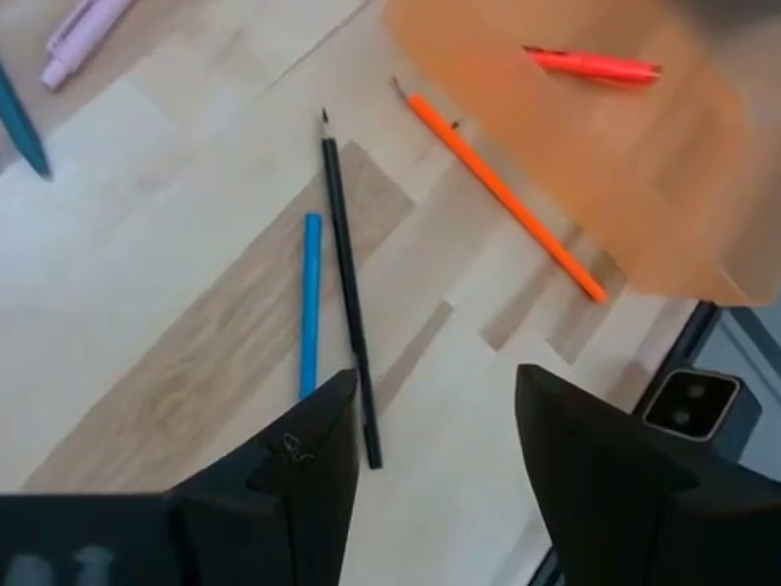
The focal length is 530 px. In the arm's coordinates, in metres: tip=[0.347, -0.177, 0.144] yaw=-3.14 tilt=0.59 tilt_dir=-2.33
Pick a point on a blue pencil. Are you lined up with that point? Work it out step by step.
Blue pencil: at (309, 305)
Spot straight below the gripper: (276, 358)
Error right in the image ≈ 0.015 m
Error up in the image ≈ 0.024 m
Image right, in the arm's axes = (cos(yaw), sin(yaw)) = (cos(-3.14), sin(-3.14)) = (-1.000, -0.002)
Image up, in the arm's axes = (-sin(yaw), cos(yaw)) = (0.002, -1.000)
Move = error right × image right + error up × image up = 0.015 × (-1.000, -0.002) + 0.024 × (0.002, -1.000) = (-0.015, -0.024) m
Target = tip + move = (0.347, -0.177) + (-0.015, -0.024) = (0.332, -0.201) m
Length of the move = √((-0.015)² + (-0.024)²) = 0.028 m
Lined up (within 0.02 m)? 0.028 ≥ 0.02, so no
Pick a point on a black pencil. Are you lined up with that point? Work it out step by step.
Black pencil: at (352, 308)
Spot straight below the gripper: (276, 358)
Error right in the image ≈ 0.035 m
Error up in the image ≈ 0.023 m
Image right, in the arm's axes = (cos(yaw), sin(yaw)) = (cos(-3.14), sin(-3.14)) = (-1.000, -0.002)
Image up, in the arm's axes = (-sin(yaw), cos(yaw)) = (0.002, -1.000)
Move = error right × image right + error up × image up = 0.035 × (-1.000, -0.002) + 0.023 × (0.002, -1.000) = (-0.035, -0.023) m
Target = tip + move = (0.347, -0.177) + (-0.035, -0.023) = (0.312, -0.200) m
Length of the move = √((-0.035)² + (-0.023)²) = 0.042 m
Lined up (within 0.02 m)? 0.042 ≥ 0.02, so no
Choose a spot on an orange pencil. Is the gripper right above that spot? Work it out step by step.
Orange pencil: at (503, 194)
Spot straight below the gripper: (276, 358)
Error right in the image ≈ 0.120 m
Error up in the image ≈ 0.087 m
Image right, in the arm's axes = (cos(yaw), sin(yaw)) = (cos(-3.14), sin(-3.14)) = (-1.000, -0.002)
Image up, in the arm's axes = (-sin(yaw), cos(yaw)) = (0.002, -1.000)
Move = error right × image right + error up × image up = 0.120 × (-1.000, -0.002) + 0.087 × (0.002, -1.000) = (-0.120, -0.087) m
Target = tip + move = (0.347, -0.177) + (-0.120, -0.087) = (0.227, -0.264) m
Length of the move = √((-0.120)² + (-0.087)²) = 0.148 m
Lined up (within 0.02 m)? 0.148 ≥ 0.02, so no
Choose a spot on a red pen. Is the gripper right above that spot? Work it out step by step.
Red pen: at (596, 65)
Spot straight below the gripper: (276, 358)
Error right in the image ≈ 0.180 m
Error up in the image ≈ 0.167 m
Image right, in the arm's axes = (cos(yaw), sin(yaw)) = (cos(-3.14), sin(-3.14)) = (-1.000, -0.002)
Image up, in the arm's axes = (-sin(yaw), cos(yaw)) = (0.002, -1.000)
Move = error right × image right + error up × image up = 0.180 × (-1.000, -0.002) + 0.167 × (0.002, -1.000) = (-0.180, -0.167) m
Target = tip + move = (0.347, -0.177) + (-0.180, -0.167) = (0.167, -0.344) m
Length of the move = √((-0.180)² + (-0.167)²) = 0.246 m
Lined up (within 0.02 m)? 0.246 ≥ 0.02, so no
